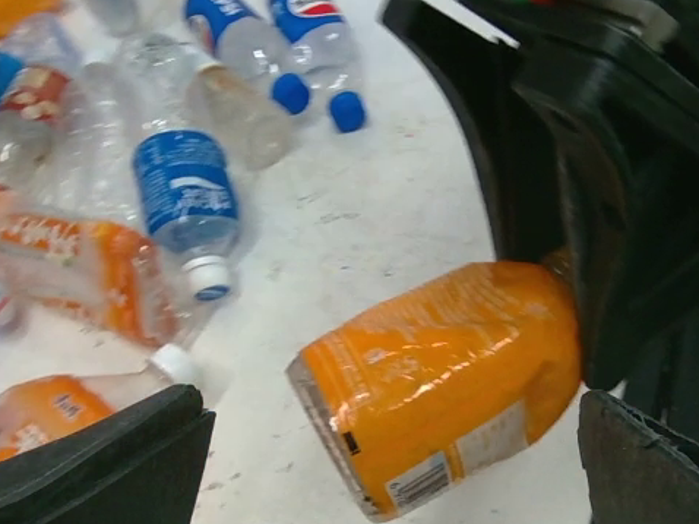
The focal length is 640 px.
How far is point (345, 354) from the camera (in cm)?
19.1
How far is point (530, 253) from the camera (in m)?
0.22
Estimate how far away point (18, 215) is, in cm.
41.0
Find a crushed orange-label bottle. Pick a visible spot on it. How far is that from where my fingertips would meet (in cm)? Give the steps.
Where the fingertips would meet: pixel (388, 400), depth ≈ 14.9 cm
Crushed orange-label bottle: pixel (437, 382), depth ≈ 18.2 cm
Forward = object depth − fingertip depth = 18.2 − 14.9 = 3.3 cm
Right of the fingertips ≈ 1.3 cm
Down from the fingertips ≈ -0.1 cm
Total distance = √(forward² + right² + down²) = √(3.3² + 1.3² + (-0.1)²) = 3.5 cm
